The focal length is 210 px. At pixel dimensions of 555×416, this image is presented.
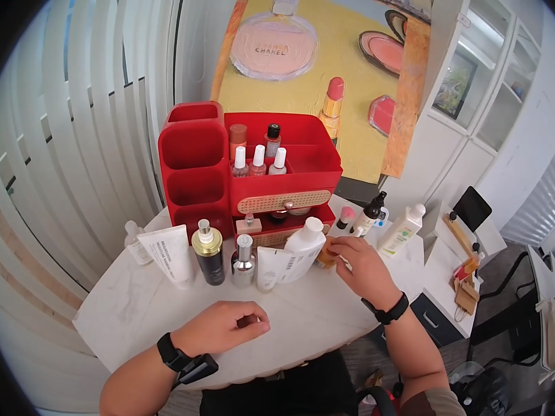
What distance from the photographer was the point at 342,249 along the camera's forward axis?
37.4 centimetres

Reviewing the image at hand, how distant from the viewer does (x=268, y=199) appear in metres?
0.40

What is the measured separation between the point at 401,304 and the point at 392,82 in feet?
3.30

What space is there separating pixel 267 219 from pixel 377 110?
0.79 meters

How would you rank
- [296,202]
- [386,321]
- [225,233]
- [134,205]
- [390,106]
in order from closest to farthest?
[386,321], [296,202], [225,233], [134,205], [390,106]

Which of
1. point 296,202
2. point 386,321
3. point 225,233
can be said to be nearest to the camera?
point 386,321

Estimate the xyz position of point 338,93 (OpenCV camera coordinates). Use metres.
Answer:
(0.261, -0.511, 0.817)

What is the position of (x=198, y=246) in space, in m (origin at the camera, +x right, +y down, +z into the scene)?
(-0.116, 0.055, 0.294)

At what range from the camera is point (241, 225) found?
0.38 meters

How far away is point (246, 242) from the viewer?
0.30 meters

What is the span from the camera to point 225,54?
75.2 cm

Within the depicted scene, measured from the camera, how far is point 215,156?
0.36 metres

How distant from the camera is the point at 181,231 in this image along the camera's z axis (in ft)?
0.89

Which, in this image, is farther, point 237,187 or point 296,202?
point 296,202

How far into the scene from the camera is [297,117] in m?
0.48

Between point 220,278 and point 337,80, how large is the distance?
902 mm

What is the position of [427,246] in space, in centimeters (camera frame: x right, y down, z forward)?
(82.2, 21.0, 94.8)

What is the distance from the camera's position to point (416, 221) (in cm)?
41.4

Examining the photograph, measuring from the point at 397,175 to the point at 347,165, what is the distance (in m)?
0.36

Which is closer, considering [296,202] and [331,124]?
[296,202]

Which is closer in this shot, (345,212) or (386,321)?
(386,321)

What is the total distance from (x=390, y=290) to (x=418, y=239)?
0.37 metres

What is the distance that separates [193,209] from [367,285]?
348 mm
